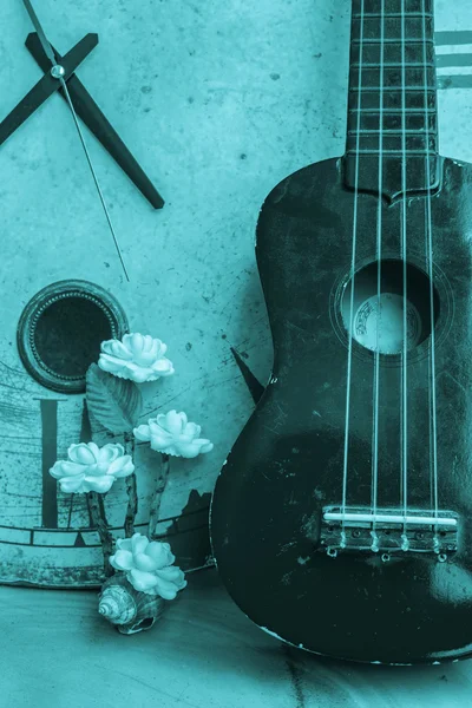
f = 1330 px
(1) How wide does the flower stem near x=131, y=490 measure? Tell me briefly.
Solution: Best guess: 6mm.
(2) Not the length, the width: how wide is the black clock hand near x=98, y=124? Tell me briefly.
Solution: Best guess: 11mm.
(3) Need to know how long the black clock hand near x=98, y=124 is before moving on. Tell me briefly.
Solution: 122mm, roughly.
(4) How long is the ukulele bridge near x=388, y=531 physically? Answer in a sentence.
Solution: I'd say 62mm.
